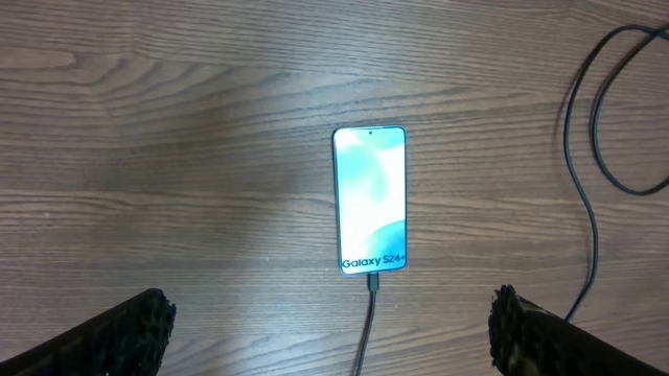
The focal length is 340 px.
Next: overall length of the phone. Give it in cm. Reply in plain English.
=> Looks like 15.6 centimetres.
